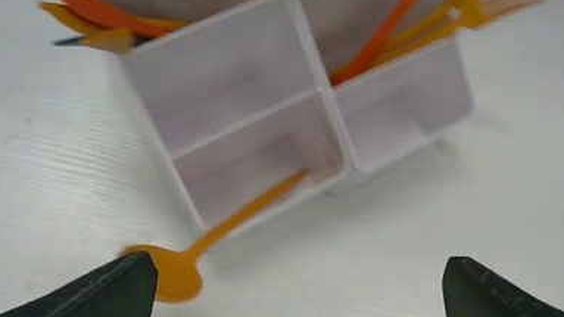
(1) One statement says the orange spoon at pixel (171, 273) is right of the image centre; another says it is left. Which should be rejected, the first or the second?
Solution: The first.
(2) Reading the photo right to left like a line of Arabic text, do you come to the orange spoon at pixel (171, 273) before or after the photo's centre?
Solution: After.
